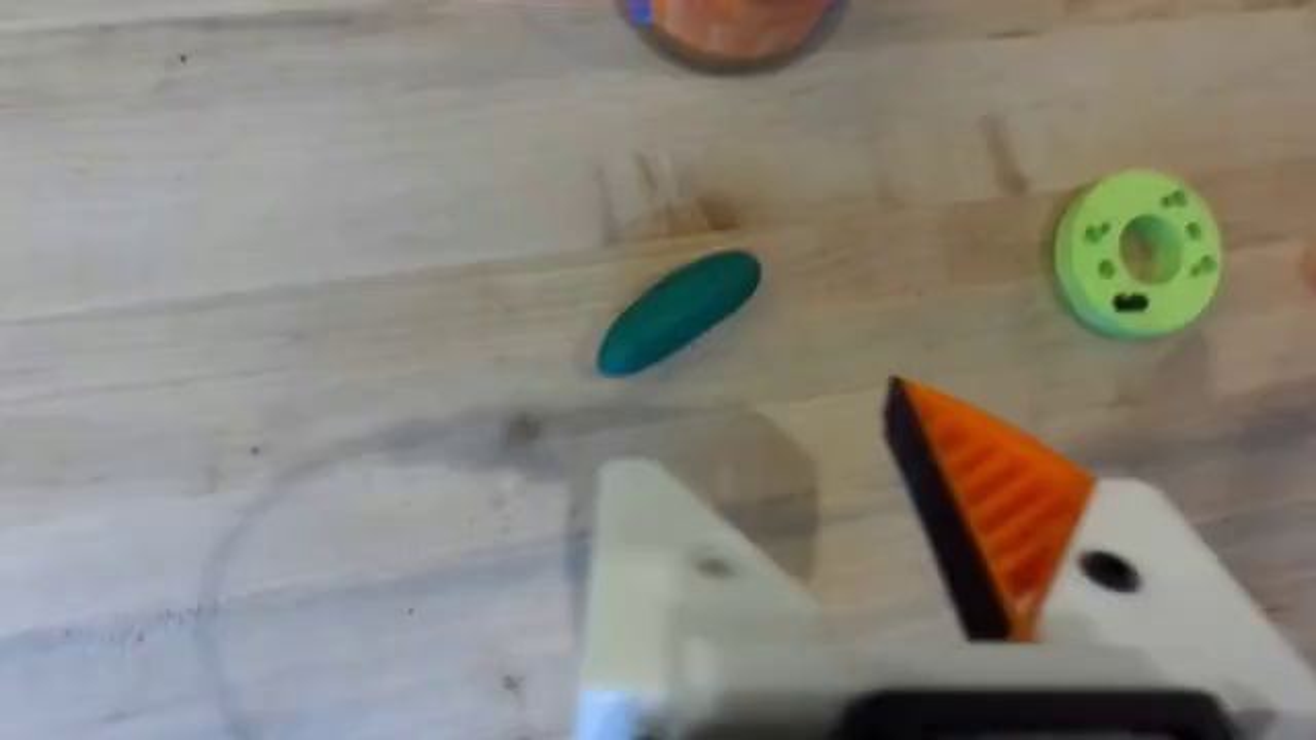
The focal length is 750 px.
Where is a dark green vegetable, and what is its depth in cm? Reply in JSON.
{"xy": [679, 311], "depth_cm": 35.2}
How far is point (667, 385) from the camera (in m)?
0.381
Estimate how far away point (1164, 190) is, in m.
0.403
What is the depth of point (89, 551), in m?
0.341
